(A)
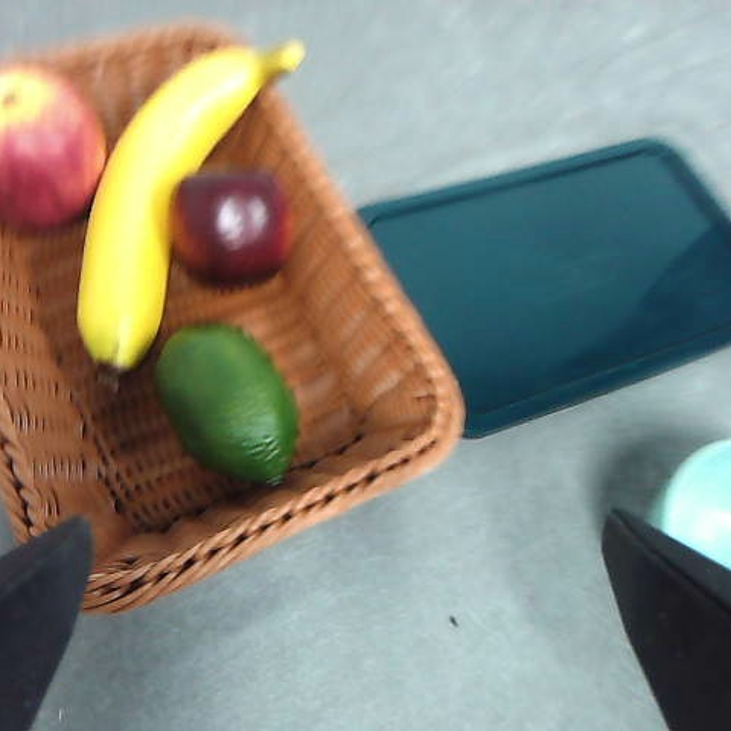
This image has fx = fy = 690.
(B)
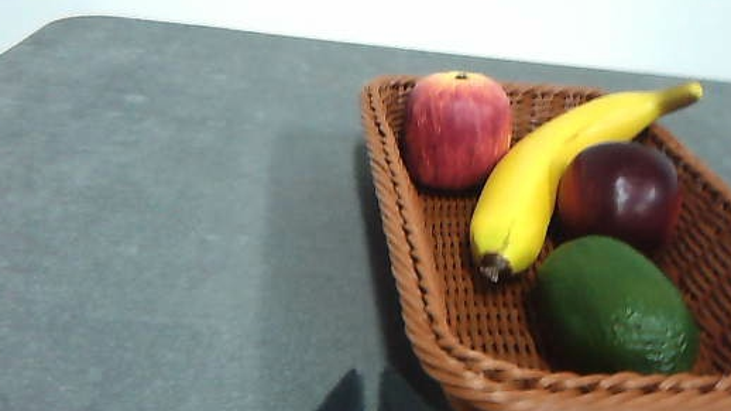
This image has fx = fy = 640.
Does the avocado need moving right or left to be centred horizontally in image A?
right

